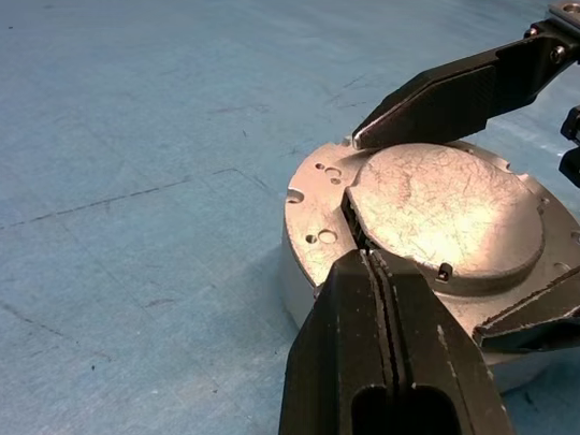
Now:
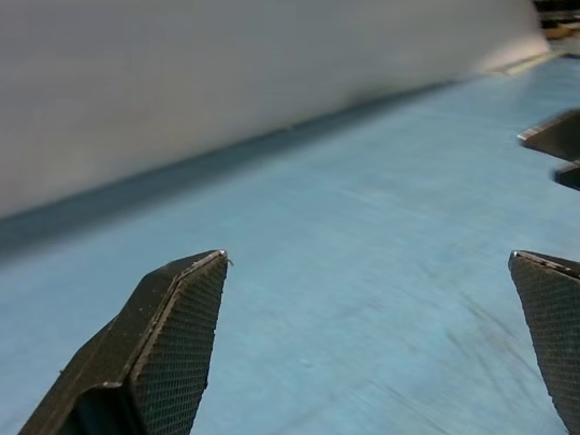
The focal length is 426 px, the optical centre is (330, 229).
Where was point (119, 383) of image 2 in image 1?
on the gripper
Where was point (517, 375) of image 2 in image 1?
hidden
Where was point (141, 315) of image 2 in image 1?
on the gripper
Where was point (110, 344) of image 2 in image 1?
on the gripper
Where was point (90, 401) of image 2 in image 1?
on the gripper
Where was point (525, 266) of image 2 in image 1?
on the gripper
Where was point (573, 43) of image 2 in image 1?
out of view
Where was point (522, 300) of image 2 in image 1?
on the gripper
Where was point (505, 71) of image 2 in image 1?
out of view
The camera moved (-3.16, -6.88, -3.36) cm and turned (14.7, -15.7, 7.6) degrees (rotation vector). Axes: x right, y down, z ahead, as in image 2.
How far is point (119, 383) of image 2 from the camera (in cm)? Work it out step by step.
Same point in image 1: it moves with the camera, so can't triangulate
Depth ≈ 5.9 cm
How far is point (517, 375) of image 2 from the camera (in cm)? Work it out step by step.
Same point in image 1: hidden, so can't triangulate
Depth ≈ 23.9 cm
